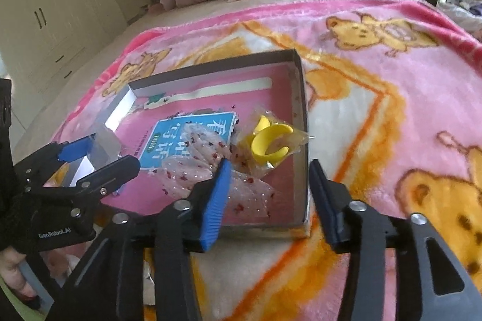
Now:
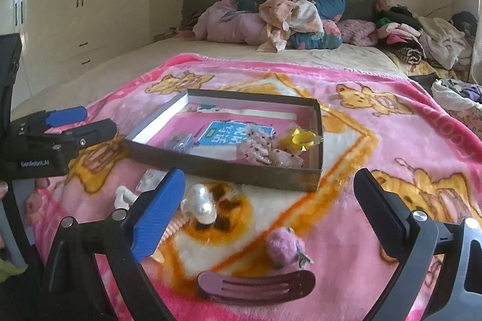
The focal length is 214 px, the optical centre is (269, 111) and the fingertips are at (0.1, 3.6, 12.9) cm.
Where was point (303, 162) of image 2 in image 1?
[272, 191]
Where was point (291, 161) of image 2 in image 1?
[249, 192]
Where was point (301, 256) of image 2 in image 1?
out of view
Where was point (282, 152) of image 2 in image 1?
[237, 172]
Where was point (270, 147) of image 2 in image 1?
[218, 161]
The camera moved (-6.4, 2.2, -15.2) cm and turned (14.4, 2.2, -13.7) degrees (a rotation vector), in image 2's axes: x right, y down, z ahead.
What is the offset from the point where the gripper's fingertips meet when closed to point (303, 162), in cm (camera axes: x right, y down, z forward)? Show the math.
Same point in image 1: (272, 191)
Lens distortion: small
With the camera's turn undone = (272, 191) rotated by (-14.4, -2.2, 13.7) degrees = (235, 257)
Disparity in y = 257 - 162 = 95 px
Pixels from centre = 257 - 111 = 146 px
Depth = (focal length * move down - pixels from centre * move ahead) / disparity = (214 * 2.2 - 146 * (-15.2)) / 95 = (470.8 - (-2219.2)) / 95 = 2690 / 95 = 28.3 cm
Right of the camera ≈ 4.6 cm
Down from the camera ≈ 7.0 cm
From the fingertips = (right, down, depth) - fingertips = (4.6, 7.0, 28.3) - (0.1, 3.6, 12.9) = (4.5, 3.4, 15.4) cm
Between the fingers? no
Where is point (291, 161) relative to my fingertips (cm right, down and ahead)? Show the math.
Same point in image 1: (249, 192)
Lens distortion: small
With the camera's turn undone = (249, 192) rotated by (-14.4, -2.2, 13.7) degrees = (209, 252)
Disparity in y = 252 - 161 = 91 px
Pixels from centre = 252 - 111 = 141 px
Depth = (focal length * move down - pixels from centre * move ahead) / disparity = (214 * 2.2 - 141 * (-15.2)) / 91 = (470.8 - (-2143.2)) / 91 = 2614 / 91 = 28.7 cm
Right of the camera ≈ 3.0 cm
Down from the camera ≈ 6.9 cm
From the fingertips = (right, down, depth) - fingertips = (3.0, 6.9, 28.7) - (0.1, 3.6, 12.9) = (2.9, 3.3, 15.8) cm
Between the fingers? no
